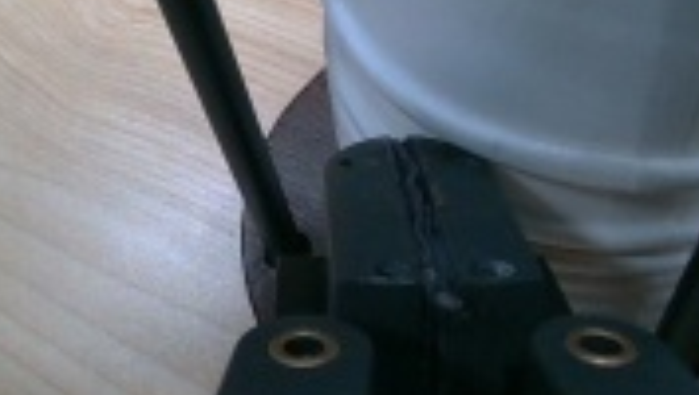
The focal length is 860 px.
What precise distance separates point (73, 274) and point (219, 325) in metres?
0.033

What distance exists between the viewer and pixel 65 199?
0.180 meters

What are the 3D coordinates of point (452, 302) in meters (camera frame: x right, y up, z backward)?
(0.009, -0.009, -0.074)

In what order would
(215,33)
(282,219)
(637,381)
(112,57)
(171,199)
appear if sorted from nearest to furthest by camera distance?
1. (637,381)
2. (215,33)
3. (282,219)
4. (171,199)
5. (112,57)

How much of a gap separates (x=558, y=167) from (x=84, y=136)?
0.131 meters

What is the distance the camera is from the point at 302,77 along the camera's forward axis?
0.193m

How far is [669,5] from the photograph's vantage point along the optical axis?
82mm

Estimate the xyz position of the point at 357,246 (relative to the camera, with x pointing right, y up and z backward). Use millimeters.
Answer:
(1, -4, -80)

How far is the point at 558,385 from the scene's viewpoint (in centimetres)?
6.6

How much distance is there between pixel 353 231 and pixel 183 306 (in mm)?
90

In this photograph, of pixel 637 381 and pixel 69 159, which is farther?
pixel 69 159

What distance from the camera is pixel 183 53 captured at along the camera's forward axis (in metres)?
0.107

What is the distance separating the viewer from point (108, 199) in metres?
0.179

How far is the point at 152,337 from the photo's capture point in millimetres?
161

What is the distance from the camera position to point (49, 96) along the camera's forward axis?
19.7cm

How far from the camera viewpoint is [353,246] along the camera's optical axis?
0.080 meters

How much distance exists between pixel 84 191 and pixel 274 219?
65 millimetres

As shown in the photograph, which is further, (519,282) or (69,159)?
(69,159)

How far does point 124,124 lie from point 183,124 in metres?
0.014

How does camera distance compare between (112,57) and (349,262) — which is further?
(112,57)

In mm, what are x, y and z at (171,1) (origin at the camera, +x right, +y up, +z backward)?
(-21, 23, -98)

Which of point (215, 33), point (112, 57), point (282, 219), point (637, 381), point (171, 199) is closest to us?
point (637, 381)
